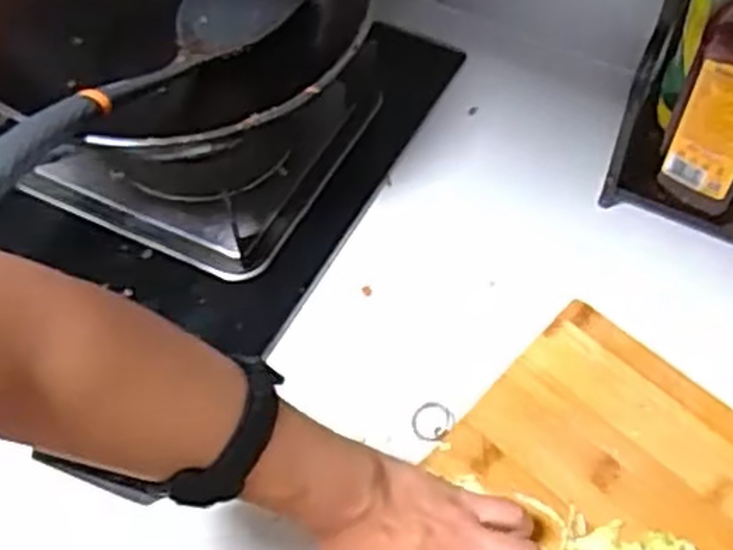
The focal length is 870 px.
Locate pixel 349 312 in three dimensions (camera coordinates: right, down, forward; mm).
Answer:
(-12, 27, 670)

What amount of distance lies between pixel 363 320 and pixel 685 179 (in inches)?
10.76

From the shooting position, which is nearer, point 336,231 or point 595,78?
point 336,231

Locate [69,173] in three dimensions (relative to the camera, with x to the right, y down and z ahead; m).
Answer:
(-0.240, -0.085, 0.737)

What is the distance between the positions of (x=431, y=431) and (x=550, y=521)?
100 millimetres

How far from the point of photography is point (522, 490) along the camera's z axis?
57.7cm

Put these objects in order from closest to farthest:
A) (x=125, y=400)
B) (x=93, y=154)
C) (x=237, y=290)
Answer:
(x=125, y=400)
(x=237, y=290)
(x=93, y=154)

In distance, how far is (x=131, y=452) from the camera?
38.8 centimetres

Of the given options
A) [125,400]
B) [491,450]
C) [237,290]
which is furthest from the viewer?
[237,290]

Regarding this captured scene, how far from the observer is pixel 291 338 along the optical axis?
654 mm

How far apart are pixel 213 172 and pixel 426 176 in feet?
0.590

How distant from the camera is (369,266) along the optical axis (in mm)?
686

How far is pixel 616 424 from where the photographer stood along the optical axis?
593mm

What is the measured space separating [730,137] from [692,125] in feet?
0.094

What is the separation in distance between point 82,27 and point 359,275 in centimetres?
29.8

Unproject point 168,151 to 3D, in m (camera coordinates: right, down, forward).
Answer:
(-0.133, -0.085, 0.605)

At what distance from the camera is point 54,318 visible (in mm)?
338

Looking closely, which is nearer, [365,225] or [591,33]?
[365,225]

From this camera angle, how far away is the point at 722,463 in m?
0.573

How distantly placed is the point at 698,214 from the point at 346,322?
297 millimetres

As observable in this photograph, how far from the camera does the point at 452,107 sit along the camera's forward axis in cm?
78.3

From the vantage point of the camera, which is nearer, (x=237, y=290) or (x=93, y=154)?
(x=237, y=290)

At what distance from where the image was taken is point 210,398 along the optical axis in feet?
1.323
